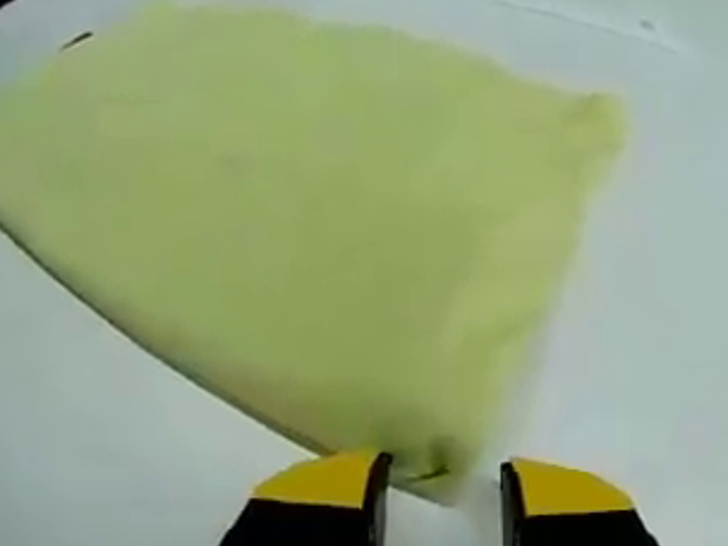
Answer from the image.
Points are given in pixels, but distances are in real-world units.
(1) How far do you reckon the point at (700,176) is from the point at (511,49)?
Solution: 5.5 inches
(2) What's the depth to the point at (207,154)?
Solution: 8.3 inches
(3) Measure the straight-line distance from the point at (671,374) to the point at (197,111).
Solution: 9.3 inches
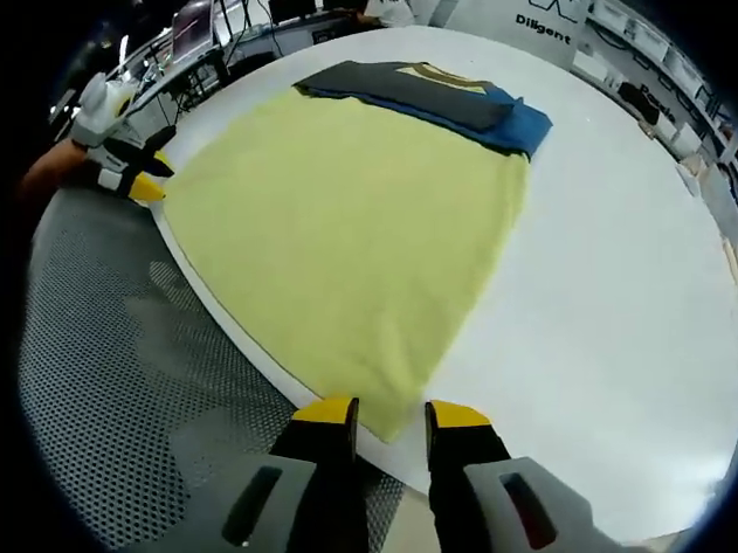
(4) How far do you reckon the point at (463,227) is from the point at (554,430)?
Solution: 5.8 inches
(5) What's the depth to the point at (400,474)?
Solution: 3.9 inches
(6) Measure the straight-line distance from the point at (378,88) to the point at (400,474).
Solution: 14.8 inches
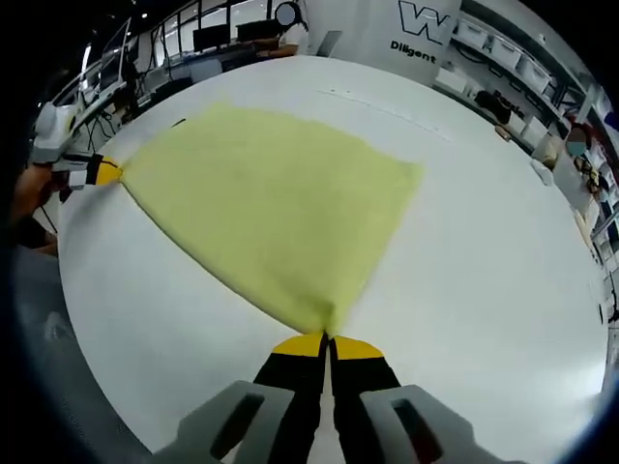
(7) How far do you reckon the point at (361,72) is from the point at (219,244)?
Solution: 29.5 inches
(8) What's the depth to the point at (436,260)?
Solution: 6.2 inches
(9) Measure the straight-line distance from the point at (457,333) to the point at (436,260).
Solution: 2.6 inches
